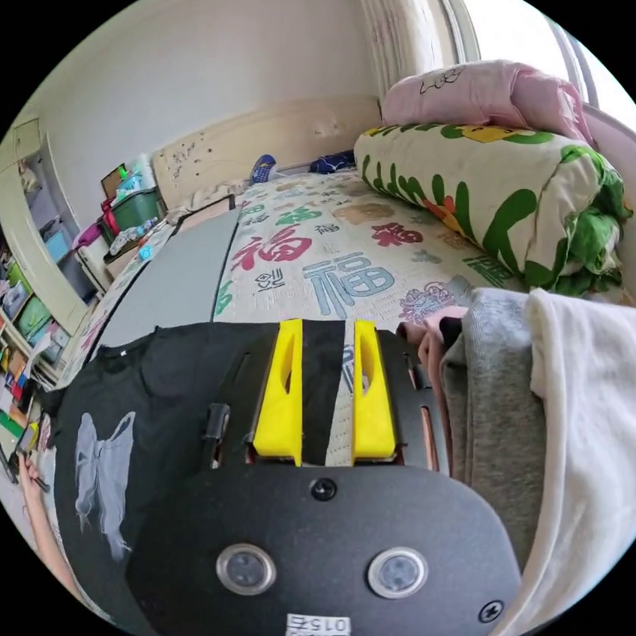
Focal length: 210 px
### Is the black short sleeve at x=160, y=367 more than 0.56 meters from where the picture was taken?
No

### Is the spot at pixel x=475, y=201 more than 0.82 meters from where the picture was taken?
No

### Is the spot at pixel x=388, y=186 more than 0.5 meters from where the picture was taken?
Yes

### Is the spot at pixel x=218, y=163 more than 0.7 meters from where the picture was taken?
Yes

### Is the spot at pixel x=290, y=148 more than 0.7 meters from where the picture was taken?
Yes

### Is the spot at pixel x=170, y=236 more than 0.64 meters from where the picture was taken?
Yes

